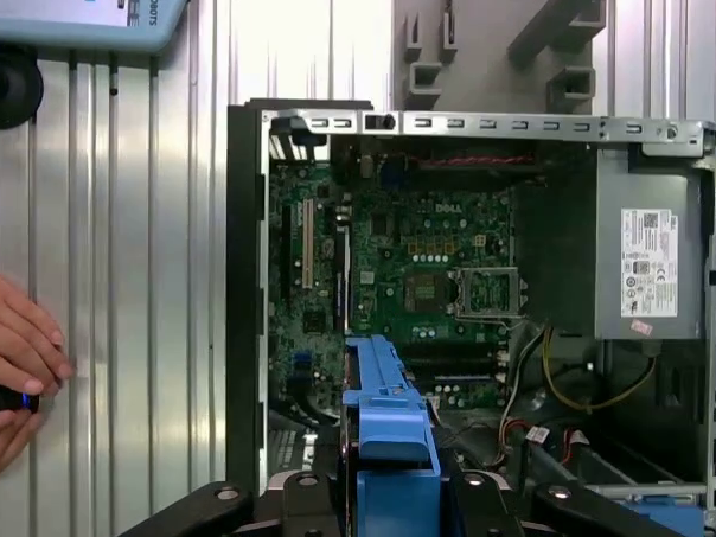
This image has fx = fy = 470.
is point (403, 218) more distant from the lens than point (697, 474) yep
depth check: point (708, 494) vs point (681, 69), which is farther point (681, 69)
Along the viewing direction, how far away is point (209, 433)? about 18.8 inches
How far is point (618, 42) from where the picture was taken? about 19.8 inches
Is point (16, 484) at less than 10 inches from the camera? nope
